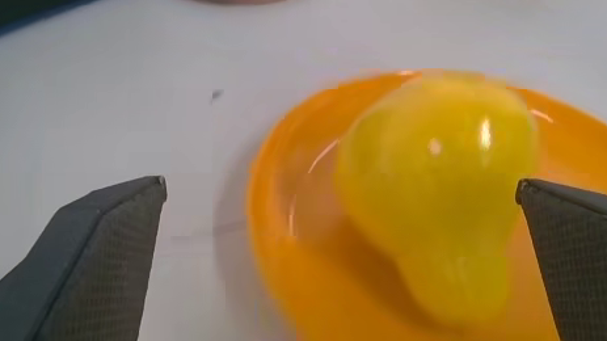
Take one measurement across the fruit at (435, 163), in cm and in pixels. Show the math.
Real span ≈ 7.8 cm
Endpoints: (409, 288), (455, 73)
Span in the image = √((455 - 409)² + (288 - 73)²) = 220 px
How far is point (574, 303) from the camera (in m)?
0.083
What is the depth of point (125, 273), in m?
0.081
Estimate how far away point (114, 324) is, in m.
0.076
